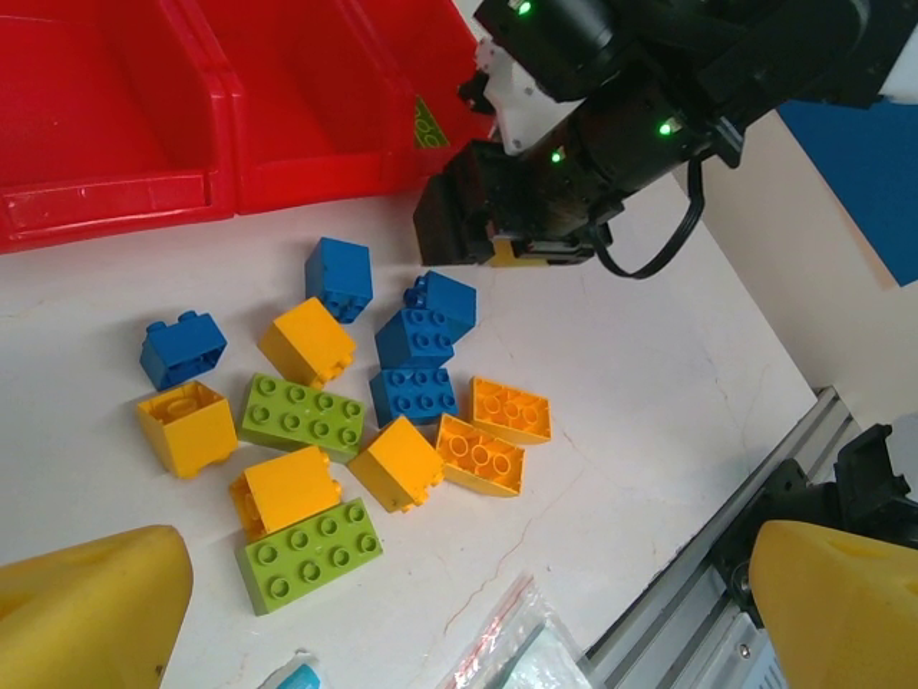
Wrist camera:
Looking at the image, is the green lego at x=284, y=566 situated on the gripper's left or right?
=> left
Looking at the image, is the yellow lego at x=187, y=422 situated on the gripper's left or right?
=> left
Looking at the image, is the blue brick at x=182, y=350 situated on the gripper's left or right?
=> left
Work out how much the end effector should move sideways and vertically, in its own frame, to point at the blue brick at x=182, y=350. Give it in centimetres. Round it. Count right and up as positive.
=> (-13, -5)
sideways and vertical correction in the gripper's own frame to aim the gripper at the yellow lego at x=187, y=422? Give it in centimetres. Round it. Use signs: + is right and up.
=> (-13, -7)
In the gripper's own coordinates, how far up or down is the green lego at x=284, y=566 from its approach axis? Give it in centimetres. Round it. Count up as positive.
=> -13
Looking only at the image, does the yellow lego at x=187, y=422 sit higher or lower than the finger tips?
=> higher
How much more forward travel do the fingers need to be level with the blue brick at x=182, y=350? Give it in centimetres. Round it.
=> 17
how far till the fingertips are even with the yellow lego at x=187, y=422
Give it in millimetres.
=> 145
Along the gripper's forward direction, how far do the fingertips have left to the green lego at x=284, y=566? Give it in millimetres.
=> 119
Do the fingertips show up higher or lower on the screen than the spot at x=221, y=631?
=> higher
